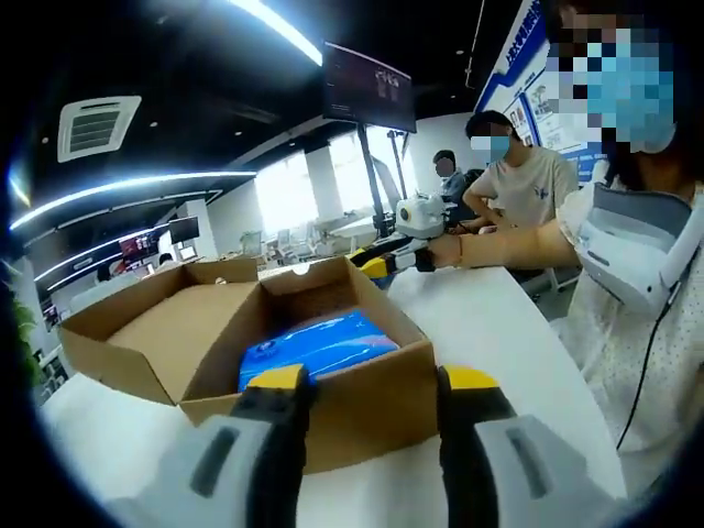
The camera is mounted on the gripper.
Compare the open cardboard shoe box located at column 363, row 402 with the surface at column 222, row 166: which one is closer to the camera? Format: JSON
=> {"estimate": "open cardboard shoe box located at column 363, row 402"}
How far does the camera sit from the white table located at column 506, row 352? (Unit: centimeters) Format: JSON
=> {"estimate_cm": 20.0}
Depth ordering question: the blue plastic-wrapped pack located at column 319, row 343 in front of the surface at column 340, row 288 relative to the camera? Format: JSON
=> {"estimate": true}
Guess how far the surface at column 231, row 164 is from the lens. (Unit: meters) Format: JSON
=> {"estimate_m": 3.928}
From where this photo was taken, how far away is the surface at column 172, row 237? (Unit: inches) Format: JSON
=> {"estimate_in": 97.2}
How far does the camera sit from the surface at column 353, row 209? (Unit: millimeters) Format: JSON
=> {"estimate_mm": 4339}
